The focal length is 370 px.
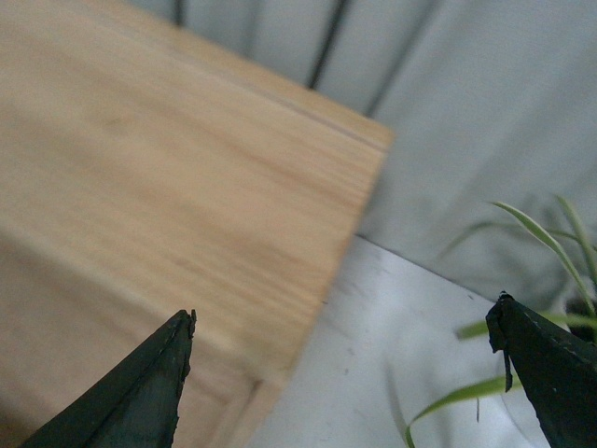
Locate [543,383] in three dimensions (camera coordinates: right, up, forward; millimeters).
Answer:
(55, -35, 83)

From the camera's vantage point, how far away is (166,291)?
0.566 ft

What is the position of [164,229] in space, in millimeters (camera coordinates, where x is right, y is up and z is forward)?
(-71, 0, 196)

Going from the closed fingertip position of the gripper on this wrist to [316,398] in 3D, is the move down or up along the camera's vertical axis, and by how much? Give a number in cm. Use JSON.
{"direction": "down", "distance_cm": 14.9}

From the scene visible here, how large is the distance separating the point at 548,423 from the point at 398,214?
0.412 meters

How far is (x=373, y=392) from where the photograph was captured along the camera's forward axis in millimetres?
395

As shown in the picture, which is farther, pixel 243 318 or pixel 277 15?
pixel 277 15

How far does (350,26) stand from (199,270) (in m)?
0.275

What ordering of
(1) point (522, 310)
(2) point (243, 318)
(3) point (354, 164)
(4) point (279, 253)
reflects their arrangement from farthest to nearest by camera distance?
(3) point (354, 164), (4) point (279, 253), (2) point (243, 318), (1) point (522, 310)

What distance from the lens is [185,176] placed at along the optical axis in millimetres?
227

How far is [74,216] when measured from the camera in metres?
0.186

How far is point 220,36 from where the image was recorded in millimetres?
393

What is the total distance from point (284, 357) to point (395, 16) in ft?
0.996

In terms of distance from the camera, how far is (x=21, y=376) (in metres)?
0.208

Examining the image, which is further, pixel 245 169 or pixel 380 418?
pixel 380 418

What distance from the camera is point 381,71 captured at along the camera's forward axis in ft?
1.187

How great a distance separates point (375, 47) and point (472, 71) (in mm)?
91

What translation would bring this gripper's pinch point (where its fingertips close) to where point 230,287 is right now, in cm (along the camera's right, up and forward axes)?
(-4.2, -0.6, 8.4)

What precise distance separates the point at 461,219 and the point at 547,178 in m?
0.100

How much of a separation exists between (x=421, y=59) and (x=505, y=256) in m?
0.265

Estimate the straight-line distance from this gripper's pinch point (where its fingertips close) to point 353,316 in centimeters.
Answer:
36.8

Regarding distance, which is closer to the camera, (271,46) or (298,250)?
(298,250)

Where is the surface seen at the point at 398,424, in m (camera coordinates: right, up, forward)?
(0.103, -0.201, 0.379)

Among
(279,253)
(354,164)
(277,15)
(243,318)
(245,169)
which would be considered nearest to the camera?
(243,318)

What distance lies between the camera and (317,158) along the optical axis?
0.928 feet

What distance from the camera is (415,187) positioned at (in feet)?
1.455

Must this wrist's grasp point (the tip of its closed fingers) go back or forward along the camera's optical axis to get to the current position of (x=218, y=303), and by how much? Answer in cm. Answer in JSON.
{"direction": "forward", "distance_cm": 7.6}
